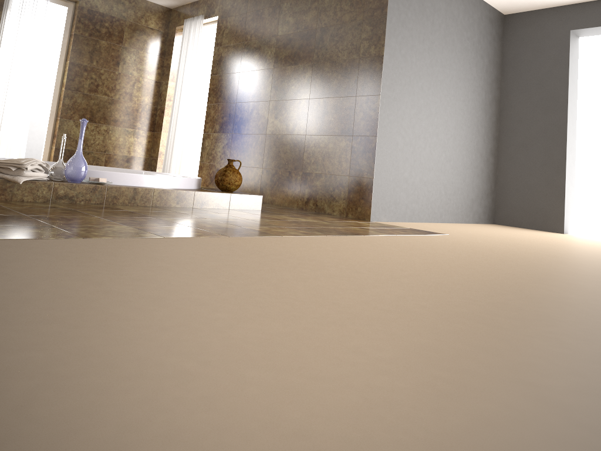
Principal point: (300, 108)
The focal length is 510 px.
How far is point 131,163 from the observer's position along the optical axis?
6.80 meters

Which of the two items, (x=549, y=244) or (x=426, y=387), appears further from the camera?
(x=549, y=244)

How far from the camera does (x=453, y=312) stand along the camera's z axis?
1.31 meters

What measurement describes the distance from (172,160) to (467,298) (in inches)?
213

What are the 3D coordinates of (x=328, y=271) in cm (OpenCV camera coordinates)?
(9, 55, 172)

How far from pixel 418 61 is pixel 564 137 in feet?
6.52

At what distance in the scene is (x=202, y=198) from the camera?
12.5 ft

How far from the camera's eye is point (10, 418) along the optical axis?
1.89 ft

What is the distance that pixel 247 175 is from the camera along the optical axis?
5.45 m

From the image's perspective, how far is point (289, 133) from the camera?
5.10 metres

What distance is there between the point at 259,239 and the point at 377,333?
1362 millimetres

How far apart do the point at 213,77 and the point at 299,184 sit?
79.9 inches

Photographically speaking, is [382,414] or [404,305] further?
[404,305]

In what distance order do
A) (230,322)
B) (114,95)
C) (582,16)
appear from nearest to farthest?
(230,322) < (582,16) < (114,95)

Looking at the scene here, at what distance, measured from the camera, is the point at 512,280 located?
1923 millimetres

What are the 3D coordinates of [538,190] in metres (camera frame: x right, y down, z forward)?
(2.60, 0.89, 5.54)

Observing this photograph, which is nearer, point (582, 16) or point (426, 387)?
point (426, 387)

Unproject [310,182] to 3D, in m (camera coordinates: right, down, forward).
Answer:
(0.10, 0.70, 4.77)

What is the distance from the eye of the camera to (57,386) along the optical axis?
668 mm

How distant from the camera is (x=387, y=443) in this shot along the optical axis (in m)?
0.61

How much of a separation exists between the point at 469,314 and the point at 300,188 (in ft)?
11.8

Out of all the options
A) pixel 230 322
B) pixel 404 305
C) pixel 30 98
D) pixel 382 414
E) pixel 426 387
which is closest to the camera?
pixel 382 414

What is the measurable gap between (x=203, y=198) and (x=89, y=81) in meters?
3.42
